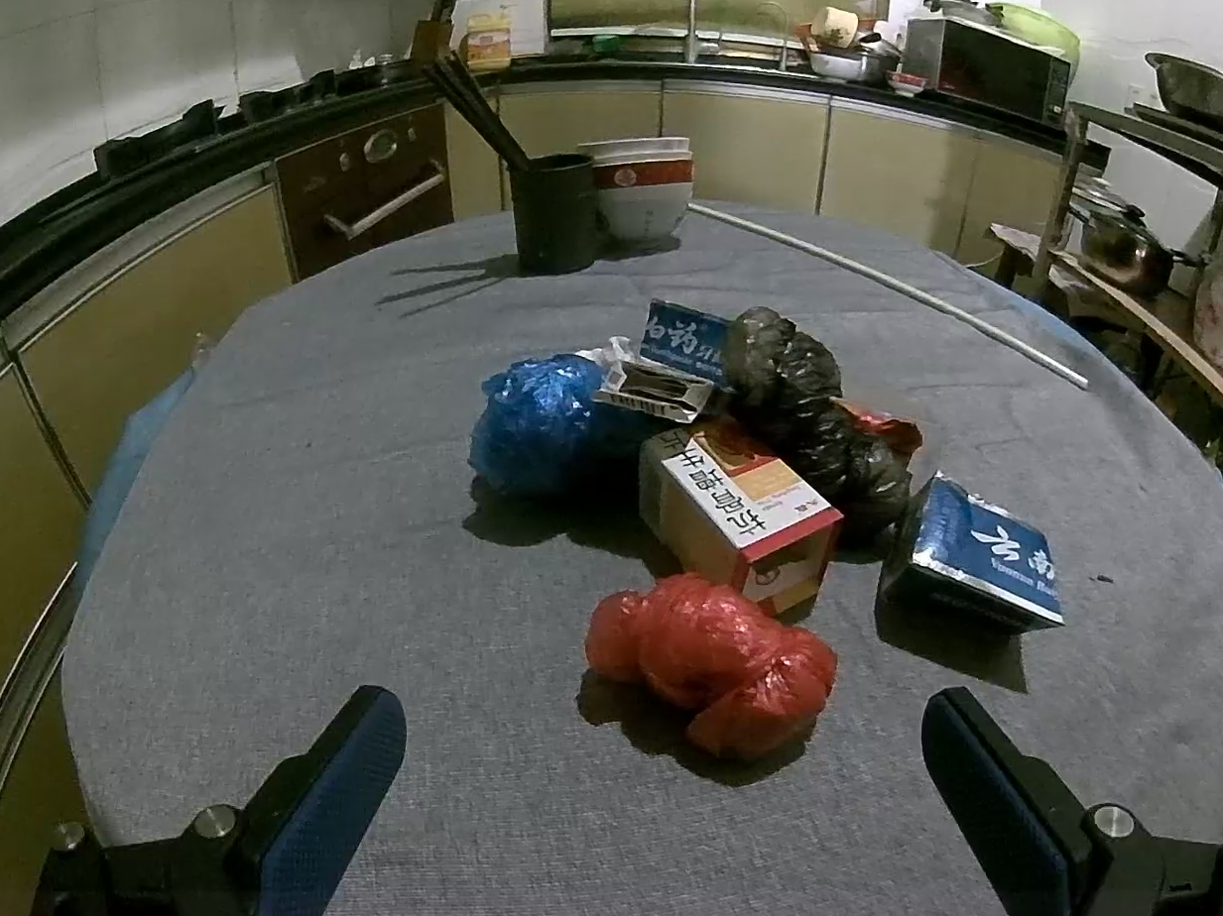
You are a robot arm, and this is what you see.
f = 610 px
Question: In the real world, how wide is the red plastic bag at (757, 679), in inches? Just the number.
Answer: 1.7

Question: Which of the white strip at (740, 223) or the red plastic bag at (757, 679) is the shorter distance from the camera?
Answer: red plastic bag

